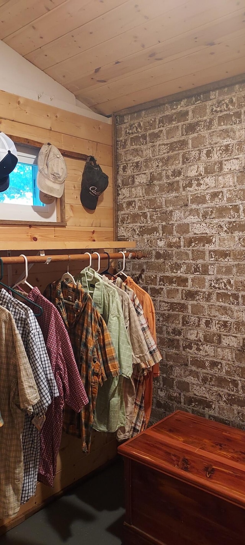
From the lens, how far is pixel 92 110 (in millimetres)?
2559

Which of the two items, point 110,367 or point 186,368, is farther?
point 186,368

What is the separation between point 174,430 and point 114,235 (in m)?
1.31

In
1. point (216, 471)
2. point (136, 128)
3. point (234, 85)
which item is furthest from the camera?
point (136, 128)

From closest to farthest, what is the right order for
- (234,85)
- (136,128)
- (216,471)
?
(216,471), (234,85), (136,128)

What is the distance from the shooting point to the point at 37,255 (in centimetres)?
224

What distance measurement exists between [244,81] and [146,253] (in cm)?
111

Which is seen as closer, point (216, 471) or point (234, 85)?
point (216, 471)

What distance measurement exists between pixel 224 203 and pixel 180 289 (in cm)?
56

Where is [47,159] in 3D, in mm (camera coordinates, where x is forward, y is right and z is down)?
(2098, -401, -602)

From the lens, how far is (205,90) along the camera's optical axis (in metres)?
2.20

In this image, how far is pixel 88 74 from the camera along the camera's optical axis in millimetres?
2213

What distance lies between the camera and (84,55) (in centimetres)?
204

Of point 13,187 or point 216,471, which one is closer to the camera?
point 216,471

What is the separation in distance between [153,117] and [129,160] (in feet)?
0.99

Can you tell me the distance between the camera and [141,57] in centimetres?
202

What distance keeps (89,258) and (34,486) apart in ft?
3.46

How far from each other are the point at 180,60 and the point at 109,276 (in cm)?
120

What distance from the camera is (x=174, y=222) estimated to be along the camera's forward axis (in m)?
2.39

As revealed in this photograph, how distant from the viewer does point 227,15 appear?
1.65 m

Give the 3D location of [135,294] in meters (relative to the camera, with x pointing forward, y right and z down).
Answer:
(2.20, 0.07, 0.12)

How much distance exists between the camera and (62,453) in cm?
229

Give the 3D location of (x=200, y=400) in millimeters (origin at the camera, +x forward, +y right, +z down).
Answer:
(2309, 456, 750)
